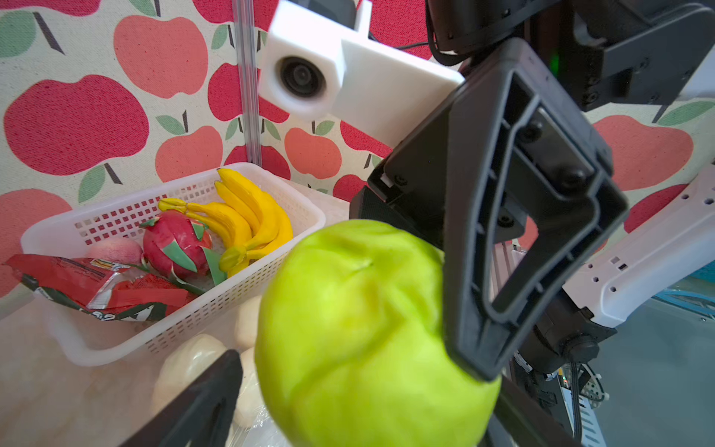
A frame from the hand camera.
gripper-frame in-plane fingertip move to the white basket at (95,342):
left: 268 mm / down: 137 mm
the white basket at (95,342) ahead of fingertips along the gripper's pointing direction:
116 mm
